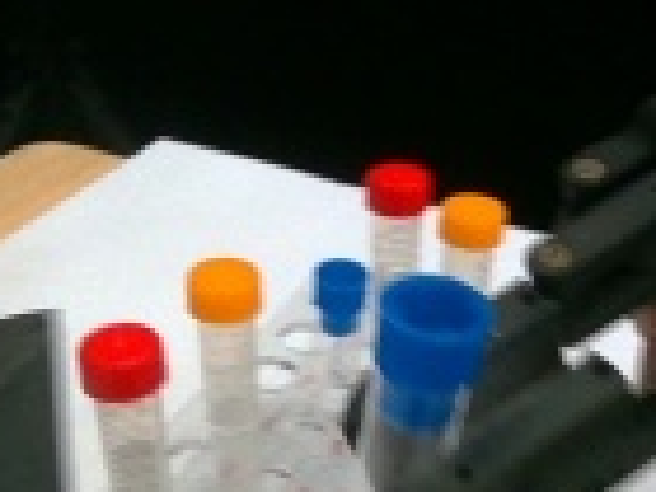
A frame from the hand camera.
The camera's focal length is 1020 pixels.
<question>How far off is the spot at pixel [110, 44] from whoever took this picture, in metres? Leave out the unit.</question>
<answer>1.38</answer>
<question>How far off is the spot at pixel [499, 302] from whoever took this picture, in metres? Leave out the unit.</question>
<answer>0.19</answer>
<question>How far off is the spot at pixel [166, 63] from whoever took this picture, in metres? Leave out the unit.</question>
<answer>1.34</answer>
<question>How far off is the spot at pixel [447, 236] from whoever took this picture, in metres? Leave out the unit.</question>
<answer>0.33</answer>
<question>How far off is the spot at pixel [213, 35] from whoever took this picture, in metres? Leave out the unit.</question>
<answer>1.26</answer>
<question>How far off is the spot at pixel [527, 414] from whoever took this picture, in metres? Leave out the unit.</question>
<answer>0.15</answer>
<question>the camera and the spot at pixel [217, 25] more than 0.5 m apart?</question>
<answer>Yes.</answer>
